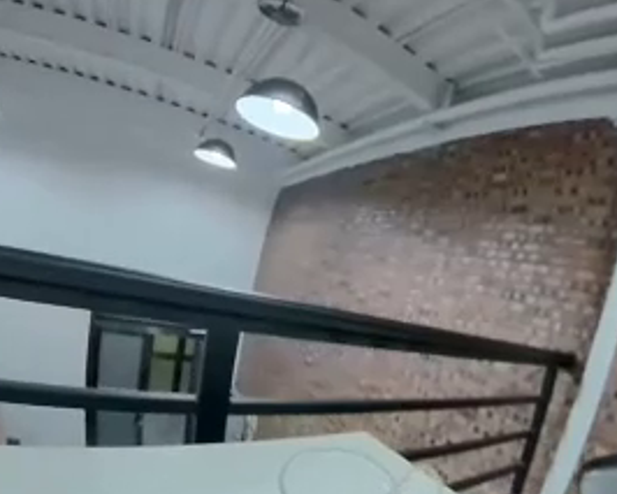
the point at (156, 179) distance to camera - 5.60 meters
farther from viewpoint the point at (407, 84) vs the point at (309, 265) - The point at (309, 265)
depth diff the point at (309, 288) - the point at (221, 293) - 3.48 meters
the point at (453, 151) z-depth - 2.61 meters
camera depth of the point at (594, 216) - 1.43 meters
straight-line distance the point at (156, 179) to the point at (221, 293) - 5.50 meters
